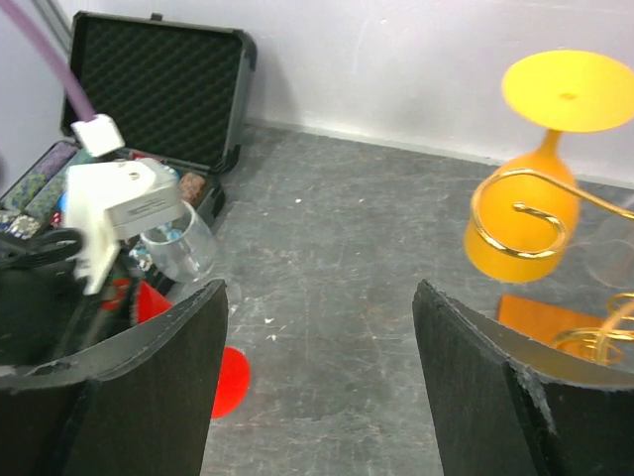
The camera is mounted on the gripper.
(1) Order the surface at column 471, row 283 and the surface at column 338, row 431 by distance to the camera: which is closest?
Solution: the surface at column 338, row 431
(2) Order the surface at column 527, row 86 and the surface at column 490, row 100 by distance to the camera: which is closest?
Solution: the surface at column 527, row 86
(3) Order the surface at column 230, row 337 and the surface at column 361, row 58 by distance to the camera: which is closest?
Solution: the surface at column 230, row 337
(4) What's the depth of the surface at column 524, row 299 in this frame? A rough figure will do. Spell it out.
Solution: five hundred eighteen millimetres
(5) From the surface at column 338, row 431, how far is the surface at column 524, row 299? A rough figure will do. Spell it out.
Solution: two hundred seventy-three millimetres
(6) Measure the straight-line distance from the surface at column 527, row 86 to the surface at column 490, row 100. A rough figure will do. Spell it out.
Solution: four hundred five millimetres
